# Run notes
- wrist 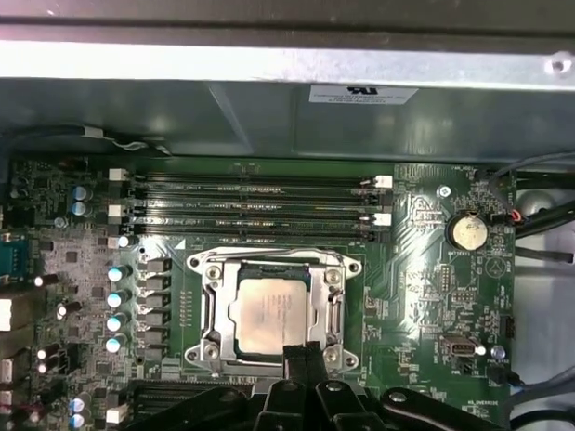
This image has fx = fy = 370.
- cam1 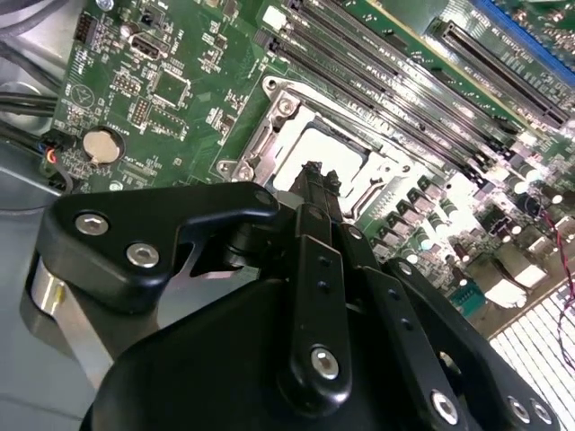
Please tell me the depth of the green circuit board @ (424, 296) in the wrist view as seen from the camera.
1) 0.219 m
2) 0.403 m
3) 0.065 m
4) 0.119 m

1) 0.219 m

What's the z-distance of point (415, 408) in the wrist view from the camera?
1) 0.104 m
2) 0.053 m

1) 0.104 m

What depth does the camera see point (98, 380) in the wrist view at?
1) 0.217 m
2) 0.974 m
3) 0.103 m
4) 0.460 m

1) 0.217 m

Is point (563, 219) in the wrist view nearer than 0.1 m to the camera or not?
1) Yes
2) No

2) No

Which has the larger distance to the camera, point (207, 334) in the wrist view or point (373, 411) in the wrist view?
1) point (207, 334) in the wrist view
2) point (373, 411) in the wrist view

1) point (207, 334) in the wrist view

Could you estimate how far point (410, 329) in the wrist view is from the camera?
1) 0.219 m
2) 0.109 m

1) 0.219 m

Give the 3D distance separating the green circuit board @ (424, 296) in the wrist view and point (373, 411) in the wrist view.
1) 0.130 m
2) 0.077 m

1) 0.130 m

